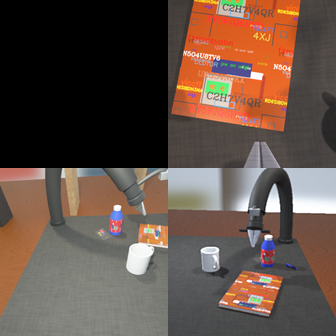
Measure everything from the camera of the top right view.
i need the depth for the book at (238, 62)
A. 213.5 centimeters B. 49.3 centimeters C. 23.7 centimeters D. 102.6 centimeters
C.

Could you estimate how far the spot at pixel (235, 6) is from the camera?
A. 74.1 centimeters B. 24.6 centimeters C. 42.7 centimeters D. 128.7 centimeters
B.

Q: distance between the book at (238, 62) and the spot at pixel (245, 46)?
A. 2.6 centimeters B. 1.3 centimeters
A.

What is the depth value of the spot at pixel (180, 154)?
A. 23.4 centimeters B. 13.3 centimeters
A.

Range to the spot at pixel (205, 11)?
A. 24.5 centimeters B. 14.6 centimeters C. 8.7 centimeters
A.

